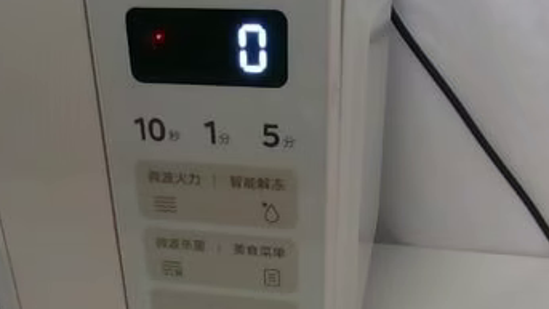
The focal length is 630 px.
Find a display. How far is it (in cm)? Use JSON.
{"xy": [181, 45], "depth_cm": 20.0}
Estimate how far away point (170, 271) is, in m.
0.24
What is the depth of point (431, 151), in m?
0.51
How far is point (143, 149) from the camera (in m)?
0.22
